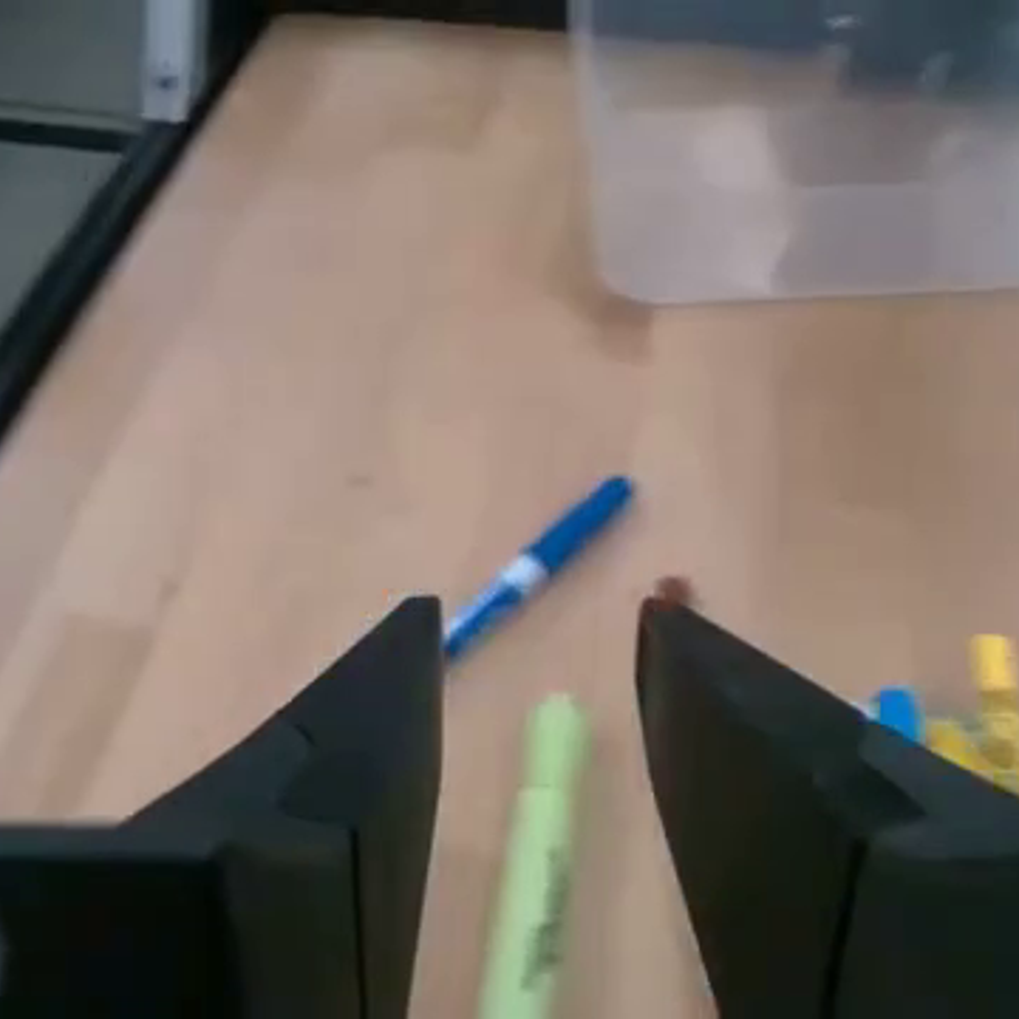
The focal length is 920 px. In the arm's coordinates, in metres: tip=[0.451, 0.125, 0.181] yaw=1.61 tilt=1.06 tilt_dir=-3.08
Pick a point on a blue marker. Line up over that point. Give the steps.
Blue marker: pixel (593, 513)
Going straight down, the gripper lands at: (515, 992)
Offset right in the picture ≈ 0.033 m
Offset up in the picture ≈ 0.140 m
Picture right, in the arm's axes = (cos(yaw), sin(yaw)) = (cos(1.61), sin(1.61)) = (-0.039, 0.999)
Picture up, in the arm's axes = (-sin(yaw), cos(yaw)) = (-0.999, -0.039)
Move = offset right × picture right + offset up × picture up = 0.033 × (-0.039, 0.999) + 0.140 × (-0.999, -0.039) = (-0.141, 0.028) m
New position = tip + move = (0.451, 0.125) + (-0.141, 0.028) = (0.310, 0.153) m
Distance to move = √((-0.141)² + 0.028²) = 0.144 m
Lined up to begin with (within 0.02 m)? 0.144 ≥ 0.02, so no
